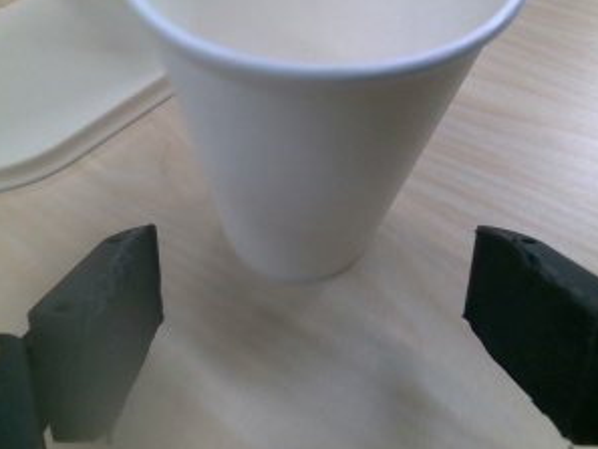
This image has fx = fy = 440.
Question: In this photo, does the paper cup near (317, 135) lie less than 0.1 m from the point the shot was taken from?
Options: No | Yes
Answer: Yes

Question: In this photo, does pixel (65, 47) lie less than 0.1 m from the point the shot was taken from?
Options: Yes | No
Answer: No

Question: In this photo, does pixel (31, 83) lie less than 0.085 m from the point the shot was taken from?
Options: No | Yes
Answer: No

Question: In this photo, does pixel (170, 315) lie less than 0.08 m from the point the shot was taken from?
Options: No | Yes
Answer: No

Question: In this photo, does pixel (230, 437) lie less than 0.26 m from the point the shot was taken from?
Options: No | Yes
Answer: Yes

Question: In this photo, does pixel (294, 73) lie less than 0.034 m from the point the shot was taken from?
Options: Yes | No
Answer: No

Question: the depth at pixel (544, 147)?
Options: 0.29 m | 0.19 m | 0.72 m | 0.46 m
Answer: 0.19 m

